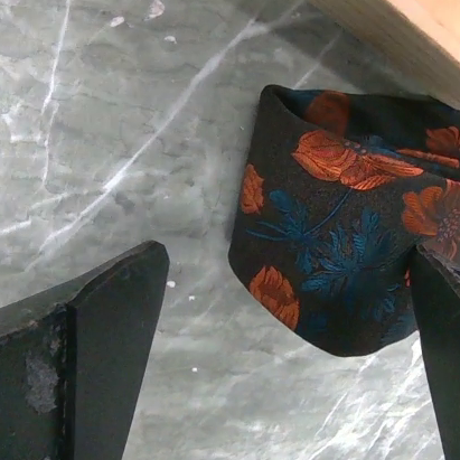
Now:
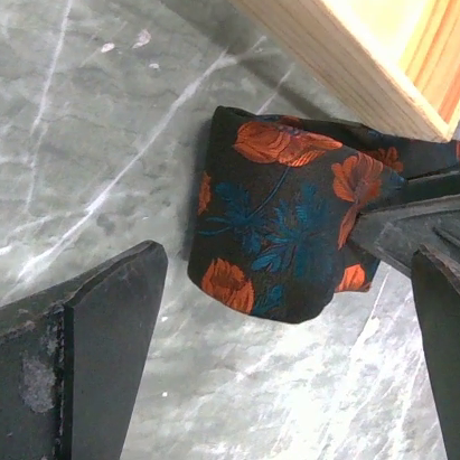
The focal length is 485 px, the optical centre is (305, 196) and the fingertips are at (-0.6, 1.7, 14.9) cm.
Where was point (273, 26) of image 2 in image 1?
out of view
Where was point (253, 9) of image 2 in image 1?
out of view
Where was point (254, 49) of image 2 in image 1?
[290, 15]
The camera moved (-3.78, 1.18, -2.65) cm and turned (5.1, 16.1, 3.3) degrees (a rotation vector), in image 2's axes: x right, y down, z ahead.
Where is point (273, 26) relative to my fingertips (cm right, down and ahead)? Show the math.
Same point in image 1: out of view, so can't triangulate
Depth by eye ~ 19.0 cm
Right of the camera = (x - centre x) * depth / focal length = (273 - 305) * 19.0 / 485 = -1.3 cm
Down from the camera = (y - centre y) * depth / focal length = (26 - 196) * 19.0 / 485 = -6.7 cm
Offset = (right, down, depth) - fingertips = (-1.3, -6.7, 19.0) - (-0.6, 1.7, 14.9) = (-0.7, -8.4, 4.1) cm
If I closed now, would that point be between the fingertips? no
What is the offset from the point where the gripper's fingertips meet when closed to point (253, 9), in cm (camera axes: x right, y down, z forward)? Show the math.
Same point in image 1: out of view, so can't triangulate
Depth by eye ~ 18.4 cm
Right of the camera = (x - centre x) * depth / focal length = (253 - 305) * 18.4 / 485 = -2.0 cm
Down from the camera = (y - centre y) * depth / focal length = (9 - 196) * 18.4 / 485 = -7.1 cm
Offset = (right, down, depth) - fingertips = (-2.0, -7.1, 18.4) - (-0.6, 1.7, 14.9) = (-1.4, -8.8, 3.5) cm
If I closed now, would that point be between the fingertips? no
